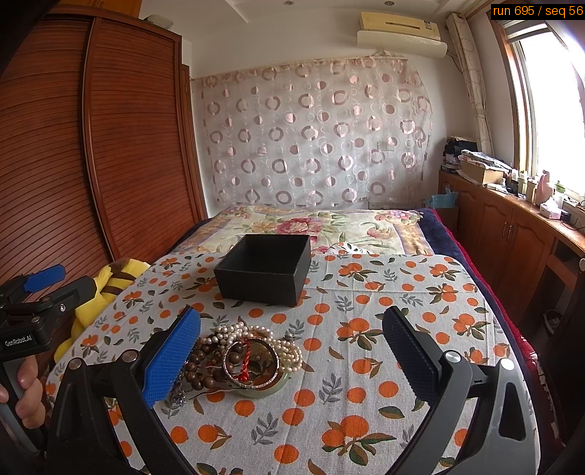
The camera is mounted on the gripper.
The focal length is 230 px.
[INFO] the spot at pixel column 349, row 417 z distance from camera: 16.3 centimeters
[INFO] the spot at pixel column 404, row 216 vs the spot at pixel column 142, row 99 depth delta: 50.6 centimeters
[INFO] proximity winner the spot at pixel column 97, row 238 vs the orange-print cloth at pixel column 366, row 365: The orange-print cloth at pixel column 366, row 365
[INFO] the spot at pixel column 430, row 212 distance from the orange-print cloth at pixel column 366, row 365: 136.5 centimeters
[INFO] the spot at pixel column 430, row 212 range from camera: 124.9 centimeters
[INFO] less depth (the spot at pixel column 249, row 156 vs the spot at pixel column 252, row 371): The spot at pixel column 252, row 371
